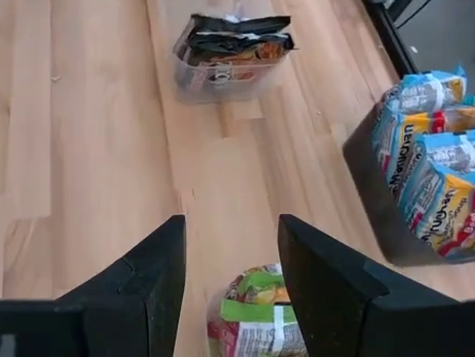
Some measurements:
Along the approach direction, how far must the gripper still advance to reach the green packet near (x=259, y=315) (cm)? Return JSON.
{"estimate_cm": 10.1}
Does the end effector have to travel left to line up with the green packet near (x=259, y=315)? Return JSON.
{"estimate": false}
